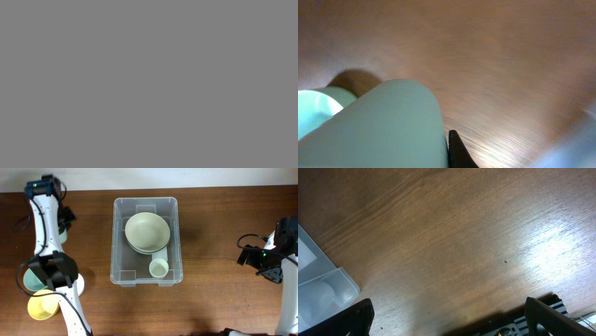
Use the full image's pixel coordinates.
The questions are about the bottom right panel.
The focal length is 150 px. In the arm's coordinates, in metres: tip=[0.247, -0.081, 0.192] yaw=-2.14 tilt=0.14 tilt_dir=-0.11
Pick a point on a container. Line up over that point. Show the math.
Container: pixel (321, 290)
Spot straight below the gripper: (452, 238)
Error right in the image ~ -0.290 m
Error up in the image ~ -0.122 m
Image right, in the arm's axes = (cos(yaw), sin(yaw)) = (cos(-2.14), sin(-2.14)) = (-0.539, -0.842)
Image up, in the arm's axes = (-sin(yaw), cos(yaw)) = (0.842, -0.539)
Move = error right * image right + error up * image up = -0.290 * (-0.539, -0.842) + (-0.122) * (0.842, -0.539) = (0.054, 0.310) m
Goal = tip + move = (0.247, -0.081) + (0.054, 0.310) = (0.301, 0.229) m
Distance to move = sqrt(0.054**2 + 0.310**2) = 0.315 m
Lined up before the move (within 0.02 m)? 0.315 >= 0.02, so no
